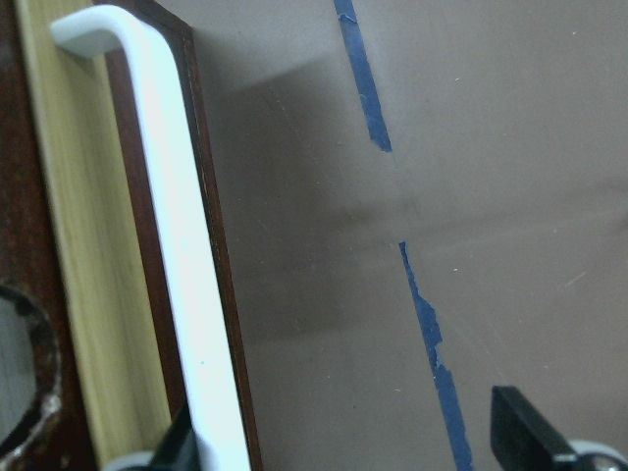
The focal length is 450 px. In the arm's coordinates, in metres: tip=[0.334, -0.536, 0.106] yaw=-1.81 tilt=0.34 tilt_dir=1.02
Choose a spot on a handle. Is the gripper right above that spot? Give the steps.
Handle: at (92, 31)
Going straight down, the gripper lands at: (398, 337)
Offset right in the image ≈ -0.067 m
Offset up in the image ≈ 0.123 m
Image right, in the arm's axes = (cos(yaw), sin(yaw)) = (cos(-1.81), sin(-1.81)) = (-0.237, -0.972)
Image up, in the arm's axes = (-sin(yaw), cos(yaw)) = (0.972, -0.237)
Move = offset right * image right + offset up * image up = -0.067 * (-0.237, -0.972) + 0.123 * (0.972, -0.237) = (0.135, 0.036) m
Goal = tip + move = (0.334, -0.536) + (0.135, 0.036) = (0.469, -0.500) m
Length of the move = sqrt(0.135^2 + 0.036^2) = 0.140 m
Lined up (within 0.02 m)? 0.140 >= 0.02, so no
